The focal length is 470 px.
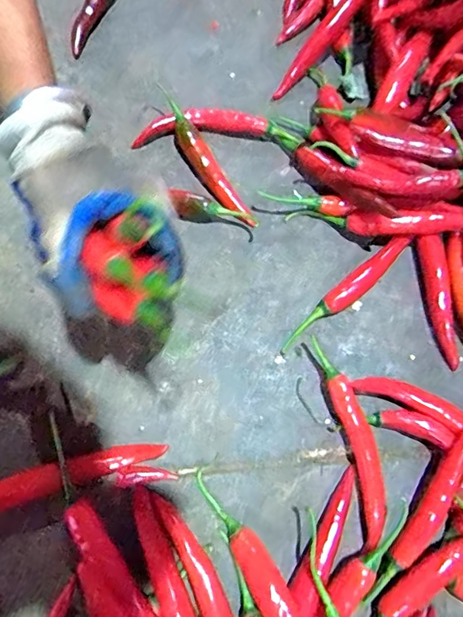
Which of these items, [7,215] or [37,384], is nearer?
[37,384]

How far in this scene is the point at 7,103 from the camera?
28.9cm

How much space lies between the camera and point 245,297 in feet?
1.304

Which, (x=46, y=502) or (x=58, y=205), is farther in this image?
(x=46, y=502)

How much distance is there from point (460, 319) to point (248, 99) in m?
0.275

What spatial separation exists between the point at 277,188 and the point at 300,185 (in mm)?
21

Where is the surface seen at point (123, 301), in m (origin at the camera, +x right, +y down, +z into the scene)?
(-0.060, -0.004, 0.263)

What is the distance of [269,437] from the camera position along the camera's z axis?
1.207ft

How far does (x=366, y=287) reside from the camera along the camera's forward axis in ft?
1.298

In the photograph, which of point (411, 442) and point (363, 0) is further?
point (363, 0)

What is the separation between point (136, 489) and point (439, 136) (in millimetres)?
369

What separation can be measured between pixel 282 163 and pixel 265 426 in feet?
0.764

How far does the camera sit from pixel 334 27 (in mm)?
469

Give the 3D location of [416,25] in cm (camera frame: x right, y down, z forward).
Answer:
(17.3, -26.4, 44.3)

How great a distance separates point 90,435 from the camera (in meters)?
0.366

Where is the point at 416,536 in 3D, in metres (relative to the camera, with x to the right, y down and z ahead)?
(0.130, 0.161, 0.335)

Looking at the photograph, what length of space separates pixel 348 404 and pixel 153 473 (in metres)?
0.154

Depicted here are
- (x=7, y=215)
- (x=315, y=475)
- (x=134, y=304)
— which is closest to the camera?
(x=134, y=304)

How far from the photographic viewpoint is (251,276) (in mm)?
402

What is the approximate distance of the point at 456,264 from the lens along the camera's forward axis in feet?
1.292

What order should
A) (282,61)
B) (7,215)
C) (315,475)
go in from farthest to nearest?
1. (282,61)
2. (7,215)
3. (315,475)

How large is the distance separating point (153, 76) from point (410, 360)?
346 millimetres

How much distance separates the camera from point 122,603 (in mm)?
307
